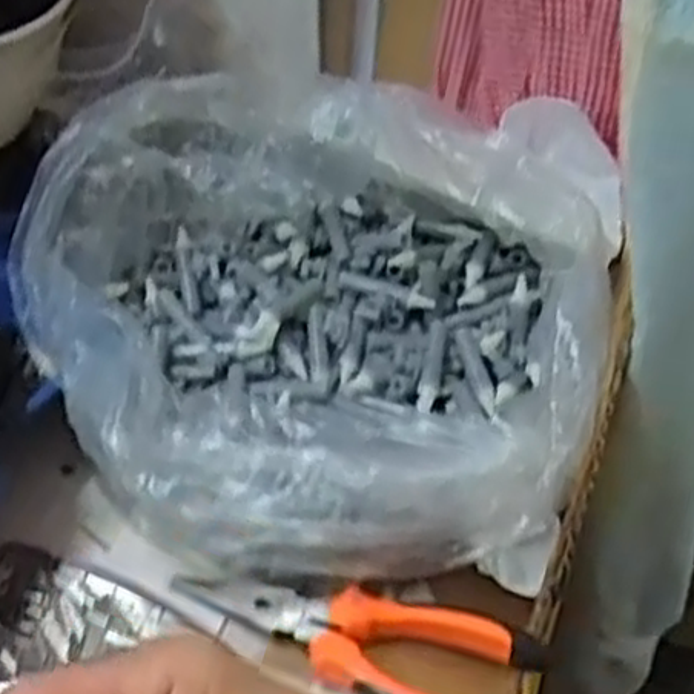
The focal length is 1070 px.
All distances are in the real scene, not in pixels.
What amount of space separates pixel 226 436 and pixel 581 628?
0.228 metres

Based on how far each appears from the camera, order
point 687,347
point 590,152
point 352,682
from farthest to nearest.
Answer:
point 590,152, point 687,347, point 352,682

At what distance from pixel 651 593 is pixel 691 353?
0.150 metres

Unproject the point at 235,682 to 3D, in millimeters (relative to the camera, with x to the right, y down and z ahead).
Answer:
(-27, 82, 255)

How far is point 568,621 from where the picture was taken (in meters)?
0.549

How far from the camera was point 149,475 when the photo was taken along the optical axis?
0.429m

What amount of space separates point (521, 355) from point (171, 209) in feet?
0.634

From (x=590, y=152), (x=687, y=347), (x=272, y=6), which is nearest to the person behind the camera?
(x=687, y=347)

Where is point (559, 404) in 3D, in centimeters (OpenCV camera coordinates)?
(8.7, 2.4, 44.0)

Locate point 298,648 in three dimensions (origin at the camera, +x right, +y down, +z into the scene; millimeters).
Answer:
(-20, 125, 436)

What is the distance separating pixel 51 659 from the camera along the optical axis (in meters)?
0.426

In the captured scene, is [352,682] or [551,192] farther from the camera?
[551,192]

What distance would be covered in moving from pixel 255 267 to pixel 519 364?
0.456 ft

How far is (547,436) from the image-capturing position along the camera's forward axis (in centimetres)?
44.3

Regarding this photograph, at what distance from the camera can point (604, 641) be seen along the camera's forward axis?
1.848 ft

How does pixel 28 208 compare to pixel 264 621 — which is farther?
pixel 28 208

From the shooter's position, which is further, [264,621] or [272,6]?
[272,6]

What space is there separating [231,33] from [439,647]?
358mm

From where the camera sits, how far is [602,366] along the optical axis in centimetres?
46.4

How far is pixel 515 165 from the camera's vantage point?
506mm

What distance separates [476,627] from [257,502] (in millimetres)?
102

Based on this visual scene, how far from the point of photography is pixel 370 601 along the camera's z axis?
1.443 ft

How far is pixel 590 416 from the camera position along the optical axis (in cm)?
47.1
